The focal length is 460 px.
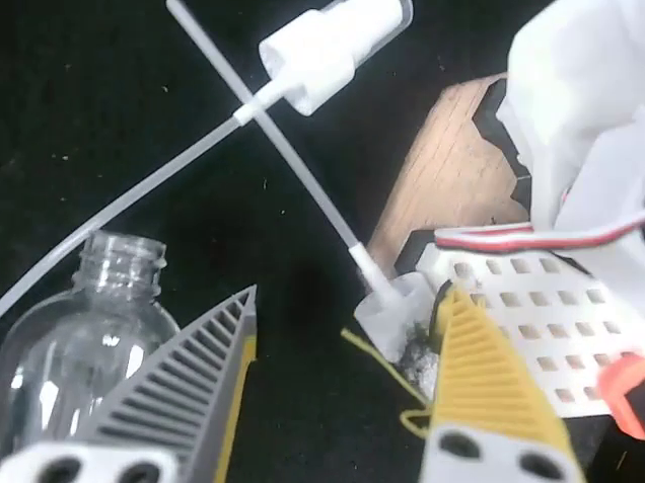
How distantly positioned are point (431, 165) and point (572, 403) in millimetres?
80

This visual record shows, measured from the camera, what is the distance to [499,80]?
15.4cm

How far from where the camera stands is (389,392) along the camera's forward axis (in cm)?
14.8

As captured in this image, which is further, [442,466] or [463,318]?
[463,318]

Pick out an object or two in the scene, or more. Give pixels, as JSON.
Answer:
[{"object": "open bottle", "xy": [95, 323]}]

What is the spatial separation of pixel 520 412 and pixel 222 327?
0.066 meters

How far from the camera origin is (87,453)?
0.236 feet

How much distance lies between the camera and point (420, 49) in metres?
0.152

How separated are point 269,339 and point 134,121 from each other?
0.264ft

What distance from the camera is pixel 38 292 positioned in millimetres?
138

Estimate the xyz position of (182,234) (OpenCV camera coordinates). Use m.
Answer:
(-0.044, -0.002, 0.143)

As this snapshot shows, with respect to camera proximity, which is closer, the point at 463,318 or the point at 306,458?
the point at 463,318

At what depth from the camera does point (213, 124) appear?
145mm

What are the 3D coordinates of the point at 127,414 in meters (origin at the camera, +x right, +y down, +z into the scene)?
(-0.035, 0.031, 0.083)

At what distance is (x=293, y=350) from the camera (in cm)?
14.5

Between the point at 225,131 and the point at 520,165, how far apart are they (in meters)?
0.096

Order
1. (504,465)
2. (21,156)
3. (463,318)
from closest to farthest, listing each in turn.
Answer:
1. (504,465)
2. (463,318)
3. (21,156)

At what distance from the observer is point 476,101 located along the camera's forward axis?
15.2cm
